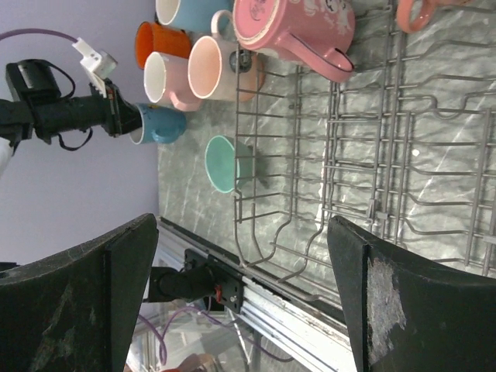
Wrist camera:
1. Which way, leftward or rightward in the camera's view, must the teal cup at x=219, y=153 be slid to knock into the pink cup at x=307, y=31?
rightward
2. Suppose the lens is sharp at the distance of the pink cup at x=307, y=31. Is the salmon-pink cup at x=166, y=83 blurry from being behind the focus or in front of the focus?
behind the focus
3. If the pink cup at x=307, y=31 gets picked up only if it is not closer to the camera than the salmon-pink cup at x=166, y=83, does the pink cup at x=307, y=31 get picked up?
no
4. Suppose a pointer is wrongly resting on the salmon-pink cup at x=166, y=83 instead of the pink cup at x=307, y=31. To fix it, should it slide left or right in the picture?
right
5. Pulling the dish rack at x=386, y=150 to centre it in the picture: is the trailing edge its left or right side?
right
